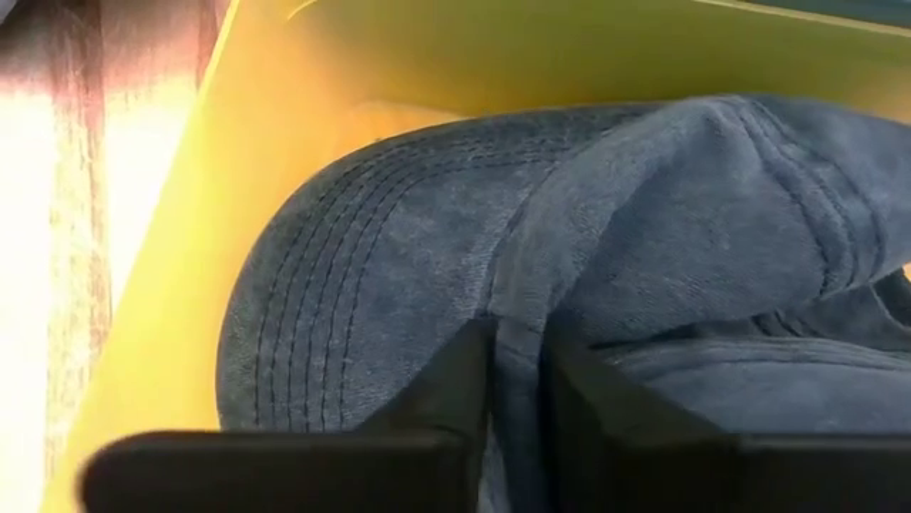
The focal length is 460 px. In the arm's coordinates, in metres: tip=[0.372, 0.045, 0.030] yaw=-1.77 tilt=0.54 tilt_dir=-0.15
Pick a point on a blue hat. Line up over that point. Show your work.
Blue hat: at (570, 242)
Where the gripper would land: (500, 338)
Error right in the image ≈ 0.014 m
Error up in the image ≈ 0.018 m
Image right, in the arm's axes = (cos(yaw), sin(yaw)) = (cos(-1.77), sin(-1.77)) = (-0.198, -0.980)
Image up, in the arm's axes = (-sin(yaw), cos(yaw)) = (0.980, -0.198)
Move = error right · image right + error up · image up = 0.014 · (-0.198, -0.980) + 0.018 · (0.980, -0.198) = (0.015, -0.017) m
Target = tip + move = (0.372, 0.045) + (0.015, -0.017) = (0.387, 0.028) m
Distance to move = √(0.015² + (-0.017)²) = 0.023 m
Lined up to begin with (within 0.02 m)? 0.023 ≥ 0.02, so no
